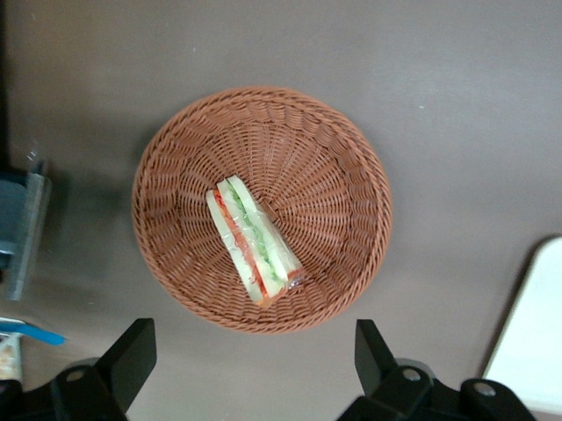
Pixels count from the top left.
Suppose the fingertips of the gripper sit at the origin. Along the camera axes, x right, y down, z forward, where is the sandwich, in millimeters?
(-19, -24, 188)

